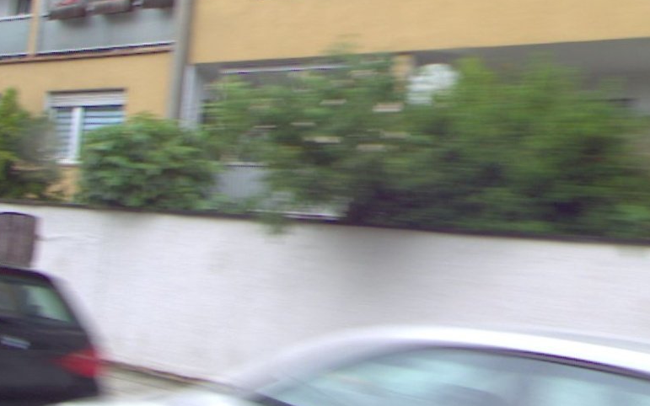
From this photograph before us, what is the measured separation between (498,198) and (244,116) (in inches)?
94.5

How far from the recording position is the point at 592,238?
7029 millimetres

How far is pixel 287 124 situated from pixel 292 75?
50 centimetres

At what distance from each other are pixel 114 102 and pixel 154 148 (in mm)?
6434

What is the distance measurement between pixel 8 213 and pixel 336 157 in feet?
21.4

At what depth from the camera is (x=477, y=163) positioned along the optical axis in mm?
7823

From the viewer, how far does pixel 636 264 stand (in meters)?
6.73

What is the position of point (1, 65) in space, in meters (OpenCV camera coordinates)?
(-6.52, -2.64, 18.93)

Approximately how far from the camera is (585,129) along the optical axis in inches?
288

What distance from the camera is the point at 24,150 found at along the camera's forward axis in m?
13.8

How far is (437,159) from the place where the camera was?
8236mm

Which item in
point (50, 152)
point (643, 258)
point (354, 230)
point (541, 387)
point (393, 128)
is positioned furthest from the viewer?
point (50, 152)

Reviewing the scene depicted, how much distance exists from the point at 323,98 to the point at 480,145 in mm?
1514

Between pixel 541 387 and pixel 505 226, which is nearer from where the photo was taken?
pixel 541 387

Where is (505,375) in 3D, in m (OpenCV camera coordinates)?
(0.54, 0.49, 2.41)

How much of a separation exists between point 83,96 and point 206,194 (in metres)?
7.38

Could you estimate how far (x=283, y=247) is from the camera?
9.22 meters

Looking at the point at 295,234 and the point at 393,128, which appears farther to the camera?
the point at 295,234

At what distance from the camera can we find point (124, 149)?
10.8m

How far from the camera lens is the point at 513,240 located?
7502mm

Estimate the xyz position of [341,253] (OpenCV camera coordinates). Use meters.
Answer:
(0.20, 0.51, 8.72)

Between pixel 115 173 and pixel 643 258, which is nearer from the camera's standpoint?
pixel 643 258

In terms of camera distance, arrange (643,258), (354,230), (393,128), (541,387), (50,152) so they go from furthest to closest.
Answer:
(50,152) → (354,230) → (393,128) → (643,258) → (541,387)
